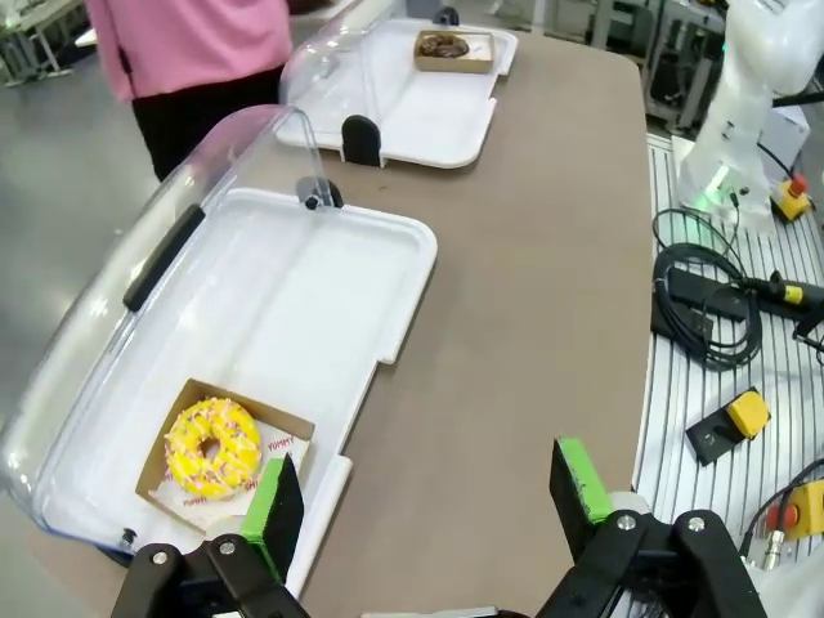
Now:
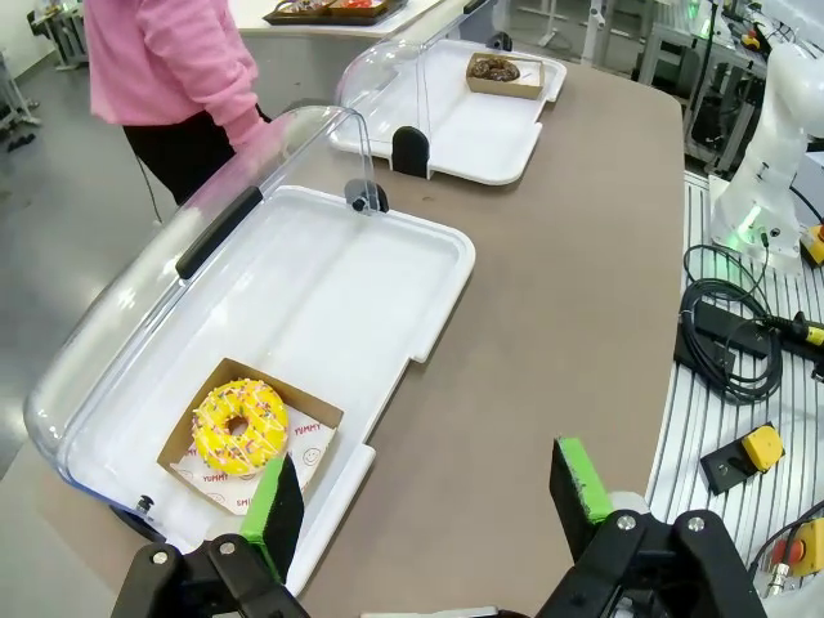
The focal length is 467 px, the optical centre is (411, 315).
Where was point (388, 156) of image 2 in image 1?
[338, 147]
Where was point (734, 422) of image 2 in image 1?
[717, 390]
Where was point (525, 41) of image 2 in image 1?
[474, 11]
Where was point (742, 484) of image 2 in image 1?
[730, 452]
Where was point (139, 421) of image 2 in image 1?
[113, 451]
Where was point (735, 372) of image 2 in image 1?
[715, 339]
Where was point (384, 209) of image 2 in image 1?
[338, 204]
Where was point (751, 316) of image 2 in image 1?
[726, 279]
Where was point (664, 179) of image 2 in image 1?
[627, 146]
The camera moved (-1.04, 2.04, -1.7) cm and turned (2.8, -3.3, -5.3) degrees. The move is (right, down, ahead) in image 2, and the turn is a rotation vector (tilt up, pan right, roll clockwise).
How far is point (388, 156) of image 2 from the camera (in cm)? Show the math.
Same point in image 1: (338, 147)
Lens distortion: too large to triangulate
Estimated depth ≈ 64.5 cm
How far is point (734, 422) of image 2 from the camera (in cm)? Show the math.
Same point in image 1: (717, 390)
Lens distortion: too large to triangulate
Estimated depth ≈ 56.6 cm
